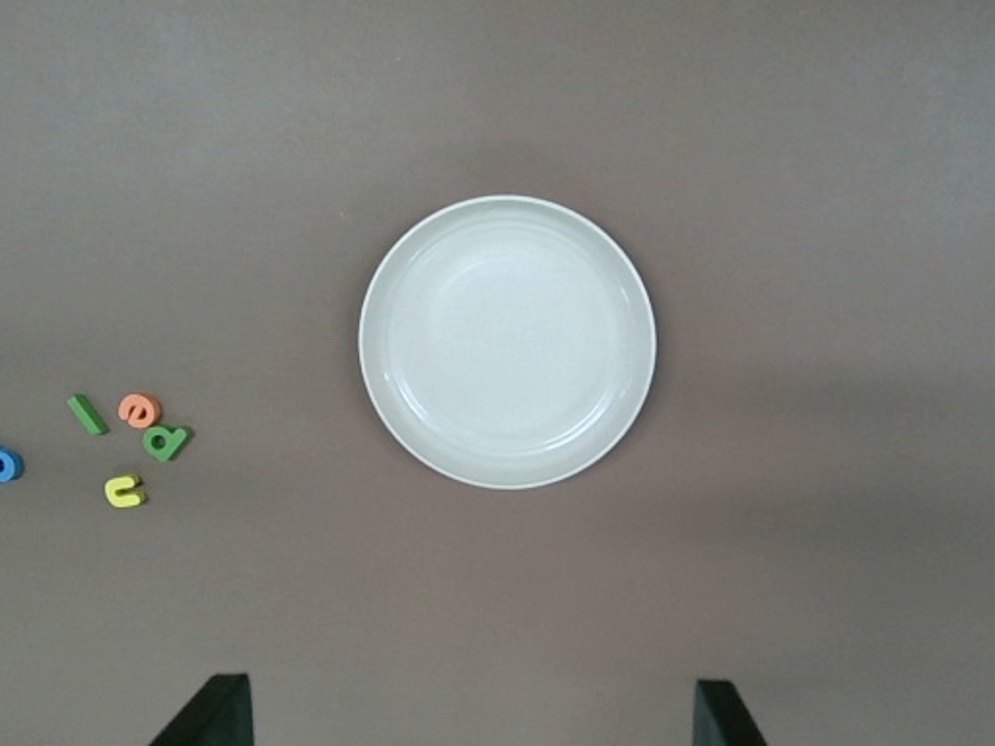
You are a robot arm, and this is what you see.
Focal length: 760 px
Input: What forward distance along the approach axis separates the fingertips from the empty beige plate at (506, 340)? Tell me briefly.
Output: 15in from the fingertips.
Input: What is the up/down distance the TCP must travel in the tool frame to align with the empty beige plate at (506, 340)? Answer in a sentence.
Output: It's 3in up.
